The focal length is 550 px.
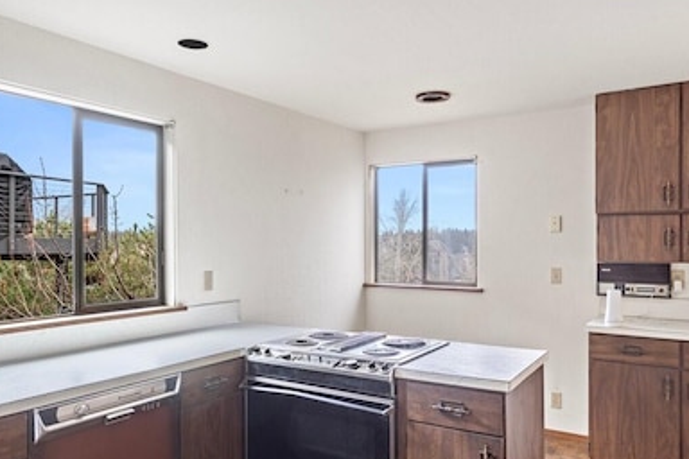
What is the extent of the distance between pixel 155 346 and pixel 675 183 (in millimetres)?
3098

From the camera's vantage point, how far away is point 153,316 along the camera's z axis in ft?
9.28

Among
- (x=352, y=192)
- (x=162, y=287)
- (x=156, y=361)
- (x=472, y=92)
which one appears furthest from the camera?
(x=352, y=192)

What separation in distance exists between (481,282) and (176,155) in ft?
8.13

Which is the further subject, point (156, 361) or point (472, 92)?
point (472, 92)

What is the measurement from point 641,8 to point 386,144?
253cm

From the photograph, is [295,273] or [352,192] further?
[352,192]

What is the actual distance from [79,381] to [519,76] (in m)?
2.73

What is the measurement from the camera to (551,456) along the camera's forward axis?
3626 mm

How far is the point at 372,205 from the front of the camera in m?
4.83

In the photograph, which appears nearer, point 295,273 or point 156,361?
point 156,361

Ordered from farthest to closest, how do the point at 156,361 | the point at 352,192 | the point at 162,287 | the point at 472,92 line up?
the point at 352,192 > the point at 472,92 > the point at 162,287 > the point at 156,361

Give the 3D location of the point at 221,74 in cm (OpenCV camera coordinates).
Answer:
(-69, -86, 309)

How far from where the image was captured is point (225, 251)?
333 cm

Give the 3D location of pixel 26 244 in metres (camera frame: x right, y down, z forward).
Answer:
(-1.47, 0.07, 2.46)

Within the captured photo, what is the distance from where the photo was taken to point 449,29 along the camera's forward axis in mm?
2495

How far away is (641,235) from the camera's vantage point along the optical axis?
138 inches

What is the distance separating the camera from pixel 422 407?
2.11 m

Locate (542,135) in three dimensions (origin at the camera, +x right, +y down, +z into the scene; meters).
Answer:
(1.41, -0.67, 4.04)

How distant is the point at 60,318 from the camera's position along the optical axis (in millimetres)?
2484

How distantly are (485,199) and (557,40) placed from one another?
175cm

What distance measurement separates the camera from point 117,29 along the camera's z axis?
7.94 feet

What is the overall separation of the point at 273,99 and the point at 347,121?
833 mm
